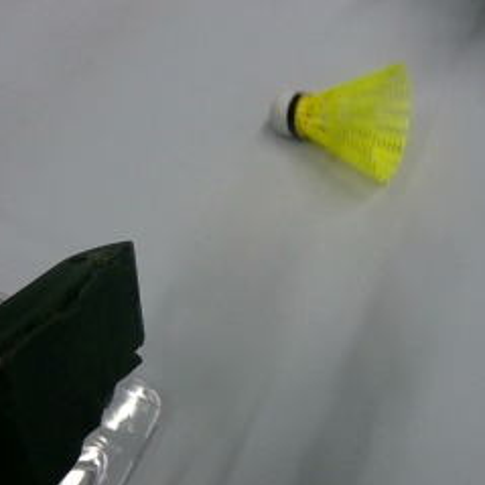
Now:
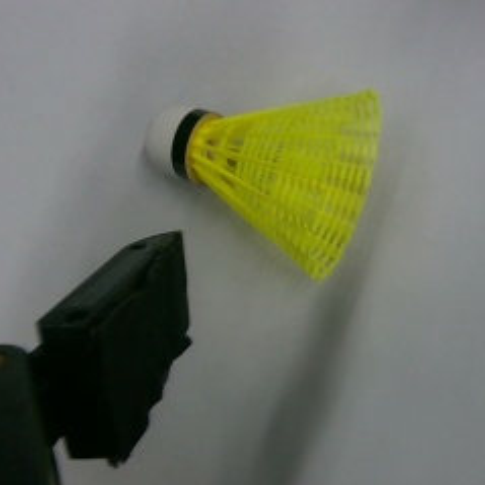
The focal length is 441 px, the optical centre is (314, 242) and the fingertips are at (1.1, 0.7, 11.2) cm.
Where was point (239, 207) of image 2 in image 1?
[330, 144]
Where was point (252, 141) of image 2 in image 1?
[334, 107]
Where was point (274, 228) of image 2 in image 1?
[353, 154]
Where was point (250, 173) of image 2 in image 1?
[334, 124]
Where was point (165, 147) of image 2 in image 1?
[281, 113]
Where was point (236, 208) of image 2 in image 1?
[329, 145]
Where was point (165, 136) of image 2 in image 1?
[282, 110]
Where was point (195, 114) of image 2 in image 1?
[298, 94]
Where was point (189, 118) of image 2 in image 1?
[295, 97]
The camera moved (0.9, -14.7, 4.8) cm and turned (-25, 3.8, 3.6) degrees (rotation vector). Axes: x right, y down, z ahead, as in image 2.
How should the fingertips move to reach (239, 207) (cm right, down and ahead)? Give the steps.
Same point in image 1: (330, 144)
Lens distortion: small
With the camera's turn undone = (330, 144) rotated by (25, -3.8, -3.6) degrees = (286, -97)
Disparity in y = -97 - 207 = -304 px
Pixels from centre = -97 - 242 = -339 px
Depth = (focal length × move down - pixels from centre × move ahead) / disparity = (441 × (-14.7) - (-339) × 4.8) / (-304) = (-6482.7 - (-1627.2)) / (-304) = -4855.5 / (-304) = 16.0 cm
Right of the camera = (x - centre x) × depth / focal length = (239 - 314) × 16.0 / 441 = -2.7 cm
Down from the camera = (y - centre y) × depth / focal length = (207 - 242) × 16.0 / 441 = -1.3 cm
Offset = (right, down, depth) - fingertips = (-2.7, -1.3, 16.0) - (1.1, 0.7, 11.2) = (-3.8, -2.0, 4.8) cm
Would closing now pinch that exact spot? no
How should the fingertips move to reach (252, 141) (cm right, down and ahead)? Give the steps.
Same point in image 1: (334, 107)
Lens distortion: small
With the camera's turn undone = (334, 107) rotated by (25, -3.8, -3.6) degrees = (287, -156)
Disparity in y = -156 - 141 = -297 px
Pixels from centre = -156 - 242 = -398 px
Depth = (focal length × move down - pixels from centre × move ahead) / disparity = (441 × (-14.7) - (-398) × 4.8) / (-297) = (-6482.7 - (-1910.4)) / (-297) = -4572.3 / (-297) = 15.4 cm
Right of the camera = (x - centre x) × depth / focal length = (252 - 314) × 15.4 / 441 = -2.2 cm
Down from the camera = (y - centre y) × depth / focal length = (141 - 242) × 15.4 / 441 = -3.5 cm
Offset = (right, down, depth) - fingertips = (-2.2, -3.5, 15.4) - (1.1, 0.7, 11.2) = (-3.3, -4.2, 4.2) cm
Would closing now pinch that exact spot? no
